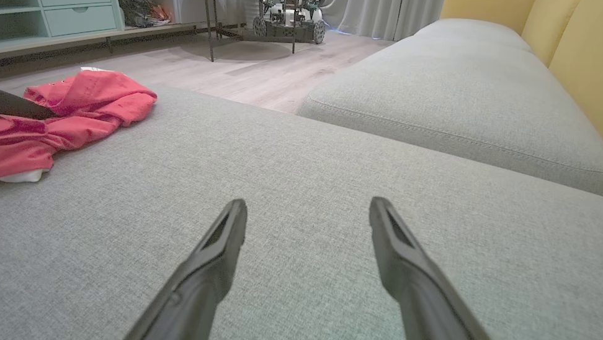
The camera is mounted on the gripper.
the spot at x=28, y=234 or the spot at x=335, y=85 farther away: The spot at x=335, y=85.
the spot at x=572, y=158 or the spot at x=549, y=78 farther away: The spot at x=549, y=78.
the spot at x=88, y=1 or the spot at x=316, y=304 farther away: The spot at x=88, y=1.
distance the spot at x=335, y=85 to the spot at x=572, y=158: 404 mm.
